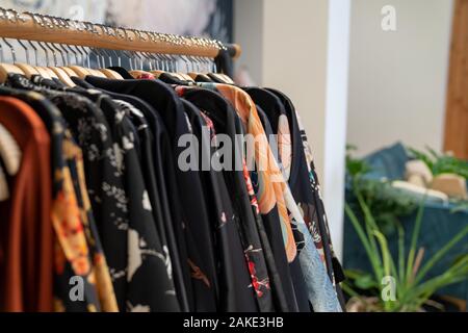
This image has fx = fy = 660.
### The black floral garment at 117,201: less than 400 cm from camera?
yes

